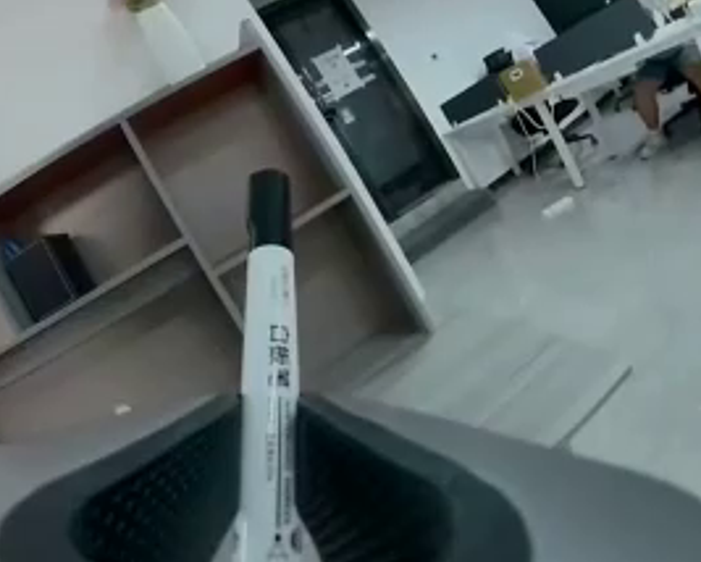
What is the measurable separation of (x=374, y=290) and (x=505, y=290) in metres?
1.387

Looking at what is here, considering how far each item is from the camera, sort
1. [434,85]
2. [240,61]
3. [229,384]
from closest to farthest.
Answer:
[240,61]
[229,384]
[434,85]

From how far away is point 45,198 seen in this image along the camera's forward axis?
488mm

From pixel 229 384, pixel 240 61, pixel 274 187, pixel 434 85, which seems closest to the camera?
pixel 274 187

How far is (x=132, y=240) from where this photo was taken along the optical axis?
0.554 meters

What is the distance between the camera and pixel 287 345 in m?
0.120

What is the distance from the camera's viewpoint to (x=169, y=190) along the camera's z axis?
54.6 cm

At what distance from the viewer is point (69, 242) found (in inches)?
20.12

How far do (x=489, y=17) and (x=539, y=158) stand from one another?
143.6 centimetres

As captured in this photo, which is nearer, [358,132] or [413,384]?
[413,384]

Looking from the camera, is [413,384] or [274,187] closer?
[274,187]

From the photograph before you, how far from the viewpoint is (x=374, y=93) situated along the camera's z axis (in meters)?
3.185

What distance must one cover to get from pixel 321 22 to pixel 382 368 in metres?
3.357

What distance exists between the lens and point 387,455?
0.268 feet

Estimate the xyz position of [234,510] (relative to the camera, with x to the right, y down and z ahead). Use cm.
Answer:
(-3.0, 6.7, 10.5)

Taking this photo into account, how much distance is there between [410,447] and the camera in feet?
0.275

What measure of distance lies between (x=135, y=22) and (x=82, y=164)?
11.37 inches

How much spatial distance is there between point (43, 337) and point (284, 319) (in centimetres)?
58.4

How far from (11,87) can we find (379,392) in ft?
2.572

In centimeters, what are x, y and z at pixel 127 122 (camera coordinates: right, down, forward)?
(-29.9, -21.1, 44.8)

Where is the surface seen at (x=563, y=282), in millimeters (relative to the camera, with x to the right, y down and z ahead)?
(914, 26, 1677)

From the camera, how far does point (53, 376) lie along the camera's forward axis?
21.32 inches

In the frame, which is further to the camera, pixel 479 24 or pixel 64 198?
pixel 479 24
